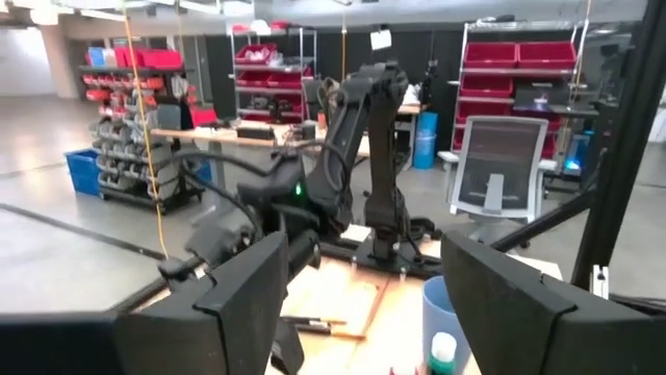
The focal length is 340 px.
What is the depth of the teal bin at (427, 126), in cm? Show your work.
Actual size ≈ 71.3 cm
Edge pixels: (423, 169), (427, 112)
Apparent size = √((427 - 423)² + (169 - 112)²) = 57 px
Distance from the camera = focal length · actual size / apparent size = 340 · 71.3 / 57 = 425.3 cm
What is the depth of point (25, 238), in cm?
250.3
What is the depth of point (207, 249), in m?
0.29
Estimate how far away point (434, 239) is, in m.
0.85
